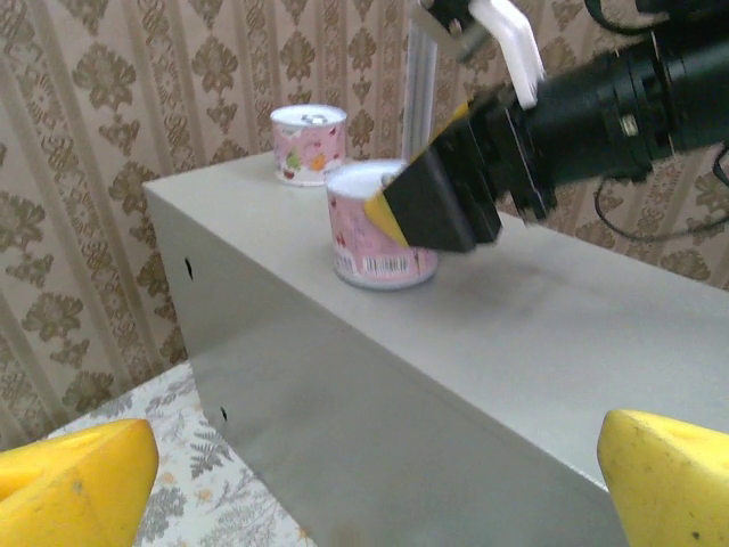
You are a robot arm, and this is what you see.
Query: What's the actual width across the pink-labelled can at (310,131)?
Result: That'd be about 70 millimeters.
Query: Give me the range from the camera to the pink-labelled can at (310,131).
Result: The camera is 417 millimeters from the pink-labelled can at (310,131).
